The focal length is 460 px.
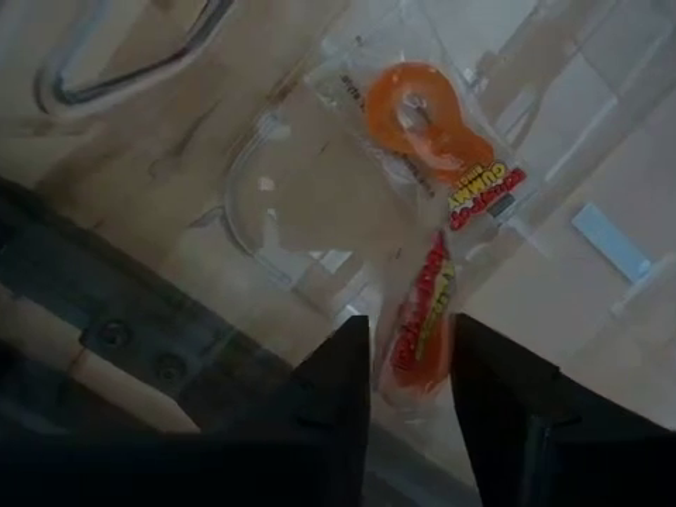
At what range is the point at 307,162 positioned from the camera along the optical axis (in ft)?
0.479

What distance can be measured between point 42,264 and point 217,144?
2.56 inches

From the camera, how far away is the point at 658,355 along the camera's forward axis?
0.563 feet

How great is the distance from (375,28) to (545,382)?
0.362ft

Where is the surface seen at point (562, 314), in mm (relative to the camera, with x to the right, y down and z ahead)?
(84, 23, 165)

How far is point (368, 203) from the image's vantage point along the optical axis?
0.493 feet

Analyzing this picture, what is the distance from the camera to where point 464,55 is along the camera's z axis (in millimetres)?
137

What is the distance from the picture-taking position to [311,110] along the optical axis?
0.465 feet

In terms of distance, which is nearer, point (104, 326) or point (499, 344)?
point (499, 344)

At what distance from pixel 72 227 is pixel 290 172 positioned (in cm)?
7.3

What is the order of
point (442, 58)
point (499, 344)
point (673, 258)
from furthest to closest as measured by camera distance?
1. point (673, 258)
2. point (442, 58)
3. point (499, 344)

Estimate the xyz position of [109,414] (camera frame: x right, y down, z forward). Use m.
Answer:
(-0.078, 0.056, 0.159)

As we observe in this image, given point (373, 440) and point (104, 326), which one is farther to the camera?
point (373, 440)

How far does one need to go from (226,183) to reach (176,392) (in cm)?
6.9

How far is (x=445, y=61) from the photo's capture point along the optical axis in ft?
0.450

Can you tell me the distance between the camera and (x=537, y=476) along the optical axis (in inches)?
2.38

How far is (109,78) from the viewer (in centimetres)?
13.9
